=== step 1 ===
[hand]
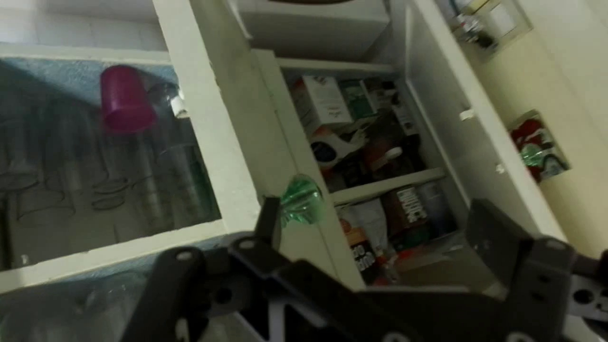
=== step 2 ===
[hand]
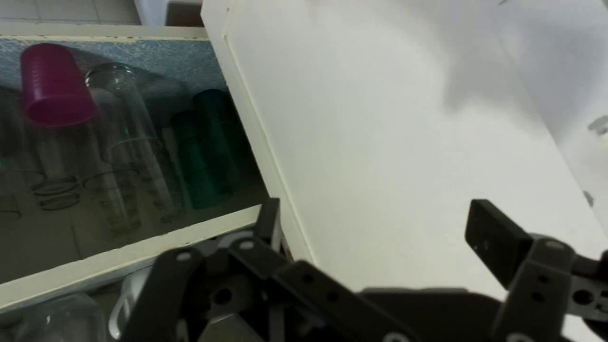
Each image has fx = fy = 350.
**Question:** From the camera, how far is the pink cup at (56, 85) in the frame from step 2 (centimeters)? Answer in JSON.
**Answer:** {"answer_cm": 42.0}

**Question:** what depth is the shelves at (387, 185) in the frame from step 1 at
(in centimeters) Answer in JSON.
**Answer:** {"answer_cm": 76.4}

